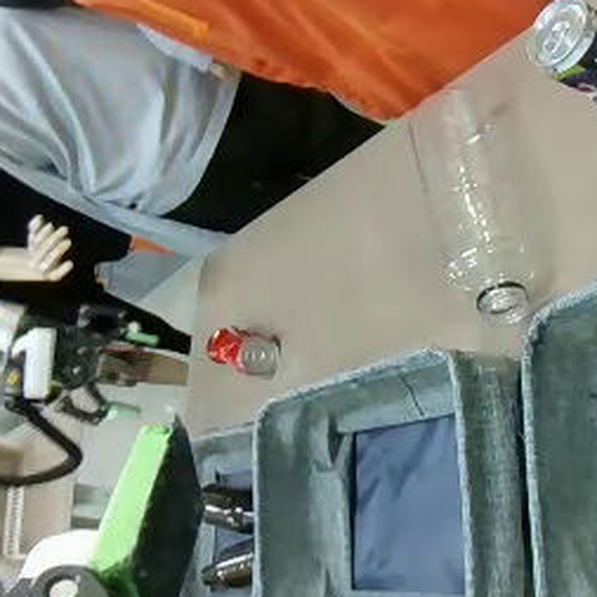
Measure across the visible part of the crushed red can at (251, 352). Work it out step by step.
True span ≈ 9.1 cm
Opposite edges: (207, 341), (276, 359)
Span in pixels = √((276 − 207)² + (359 − 341)²) = 71 px
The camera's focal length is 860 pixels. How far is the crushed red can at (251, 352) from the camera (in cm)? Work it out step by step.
Distance = focal length × true span / span in pixels = 860 × 9.1 / 71 = 110.2 cm
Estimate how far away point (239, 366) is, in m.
1.040
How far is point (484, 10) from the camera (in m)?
0.834
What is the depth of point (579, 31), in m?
0.553
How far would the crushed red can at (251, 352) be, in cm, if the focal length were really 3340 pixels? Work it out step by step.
Distance = focal length × true span / span in pixels = 3340 × 9.1 / 71 = 428.1 cm
